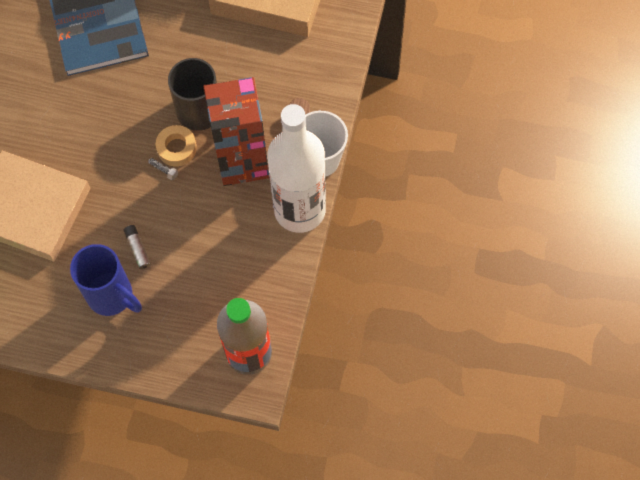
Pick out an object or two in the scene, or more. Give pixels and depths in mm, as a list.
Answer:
- mug (191, 86): 1843 mm

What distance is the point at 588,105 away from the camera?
2.536 meters

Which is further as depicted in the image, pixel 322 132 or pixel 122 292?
pixel 322 132

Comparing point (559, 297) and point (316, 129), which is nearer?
point (316, 129)

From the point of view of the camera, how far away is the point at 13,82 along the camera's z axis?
187.2cm

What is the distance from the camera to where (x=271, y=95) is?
185.8 centimetres

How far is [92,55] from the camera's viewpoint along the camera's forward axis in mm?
1869

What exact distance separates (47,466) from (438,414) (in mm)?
740

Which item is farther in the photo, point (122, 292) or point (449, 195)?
point (449, 195)

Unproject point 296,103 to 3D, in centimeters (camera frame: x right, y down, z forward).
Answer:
(-3.5, -20.4, 181.9)

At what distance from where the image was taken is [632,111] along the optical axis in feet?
8.299

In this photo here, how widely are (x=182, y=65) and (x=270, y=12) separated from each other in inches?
6.92

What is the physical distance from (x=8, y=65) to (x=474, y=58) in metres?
1.073

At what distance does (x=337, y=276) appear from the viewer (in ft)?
7.897

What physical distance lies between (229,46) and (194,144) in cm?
18.4

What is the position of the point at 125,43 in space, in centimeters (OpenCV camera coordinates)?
(-29.9, -30.2, 187.6)

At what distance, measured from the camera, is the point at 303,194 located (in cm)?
164.8

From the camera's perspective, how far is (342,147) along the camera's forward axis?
1.732m
